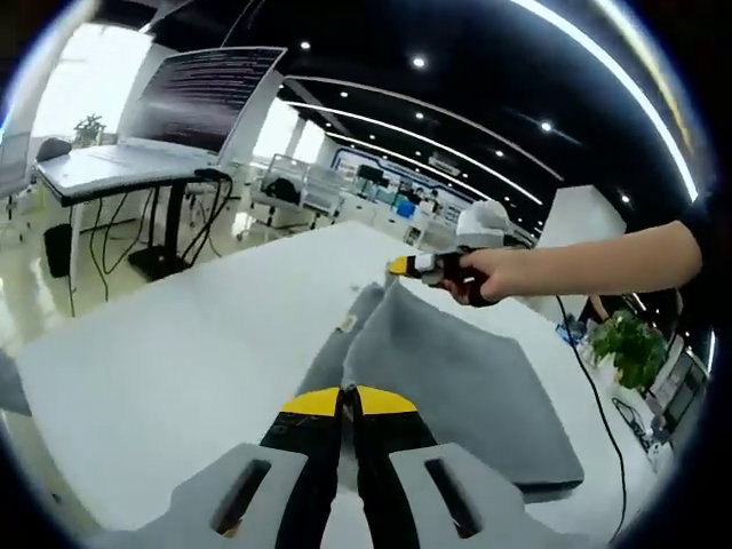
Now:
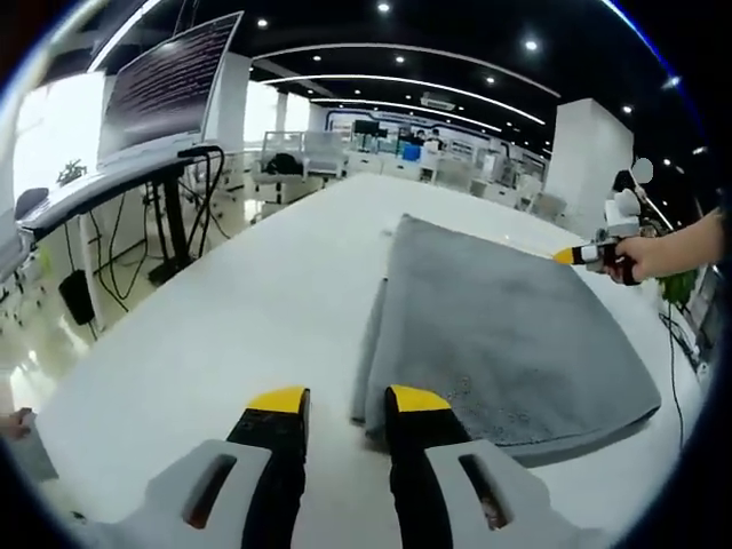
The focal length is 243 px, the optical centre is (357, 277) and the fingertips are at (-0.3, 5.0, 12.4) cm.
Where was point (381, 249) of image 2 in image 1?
[345, 302]
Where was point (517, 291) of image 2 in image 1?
[459, 358]
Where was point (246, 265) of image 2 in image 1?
[230, 287]
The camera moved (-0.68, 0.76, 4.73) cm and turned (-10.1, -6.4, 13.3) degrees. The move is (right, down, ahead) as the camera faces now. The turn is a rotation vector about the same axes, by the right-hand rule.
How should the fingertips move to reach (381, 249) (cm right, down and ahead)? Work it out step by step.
In image 1: (345, 302)
Lens distortion: small
Without the rotation = (345, 302) rotated by (10.1, 6.4, -13.3) degrees = (373, 258)
Disparity in y = 258 - 249 = 9 px, too small to triangulate
Depth by eye: about 30.5 cm
Right of the camera = (x - centre x) * depth / focal length = (381 - 357) * 30.5 / 243 = 3.0 cm
Down from the camera = (y - centre y) * depth / focal length = (249 - 277) * 30.5 / 243 = -3.5 cm
Offset = (right, down, depth) - fingertips = (3.0, -3.5, 30.5) - (-0.3, 5.0, 12.4) = (3.3, -8.5, 18.1) cm
Between the fingers? no
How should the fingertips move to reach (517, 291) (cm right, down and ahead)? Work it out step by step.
In image 1: (459, 358)
Lens distortion: too large to triangulate
Depth by eye: about 24.9 cm
Right of the camera: about 19.5 cm
Down from the camera: about 1.7 cm
Offset = (right, down, depth) - fingertips = (19.5, 1.7, 24.9) - (-0.3, 5.0, 12.4) = (19.8, -3.3, 12.5) cm
Between the fingers? no
